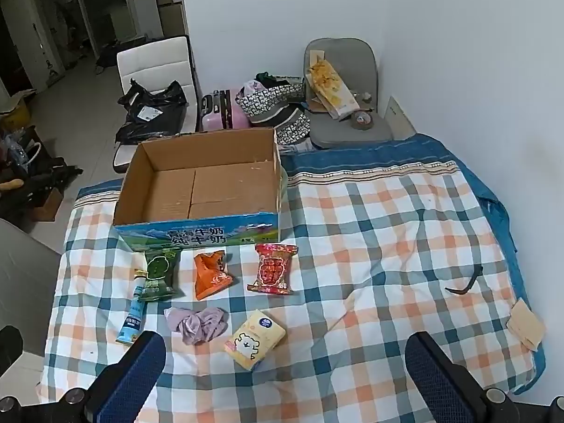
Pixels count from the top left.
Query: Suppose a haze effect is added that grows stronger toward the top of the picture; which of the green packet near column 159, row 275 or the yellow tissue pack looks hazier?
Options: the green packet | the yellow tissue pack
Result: the green packet
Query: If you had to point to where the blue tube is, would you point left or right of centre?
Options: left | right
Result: left
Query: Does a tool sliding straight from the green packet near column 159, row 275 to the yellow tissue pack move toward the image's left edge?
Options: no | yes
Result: no
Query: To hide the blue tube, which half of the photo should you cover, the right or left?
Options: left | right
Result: left
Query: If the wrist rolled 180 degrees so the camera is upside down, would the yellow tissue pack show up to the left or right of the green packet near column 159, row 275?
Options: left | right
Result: left
